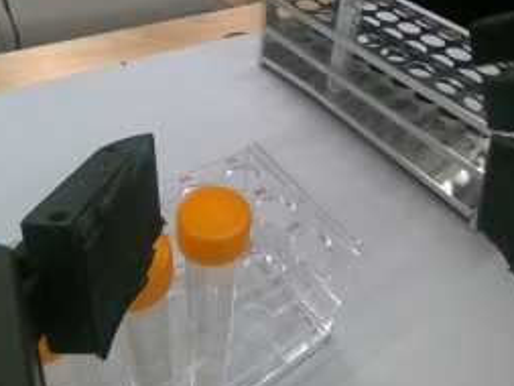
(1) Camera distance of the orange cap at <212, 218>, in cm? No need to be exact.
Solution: 12 cm
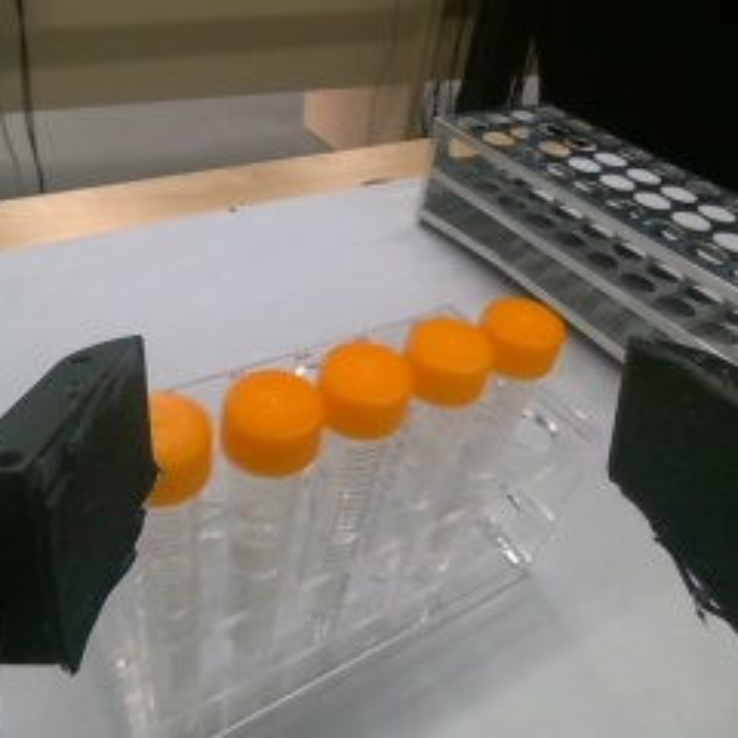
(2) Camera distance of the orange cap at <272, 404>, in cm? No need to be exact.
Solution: 13 cm
